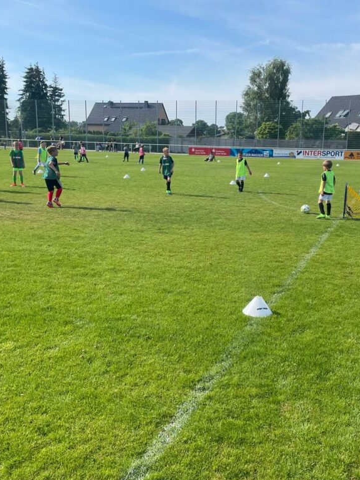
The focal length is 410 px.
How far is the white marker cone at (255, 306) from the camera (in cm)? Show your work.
Endpoints: (241, 311), (271, 311)
Physical size ≈ 37.0 cm
Size in pixels = 271 − 241 = 30 px
Distance = focal length × physical size ÷ size in pixels = 410 × 37.0 ÷ 30 = 505.7 cm
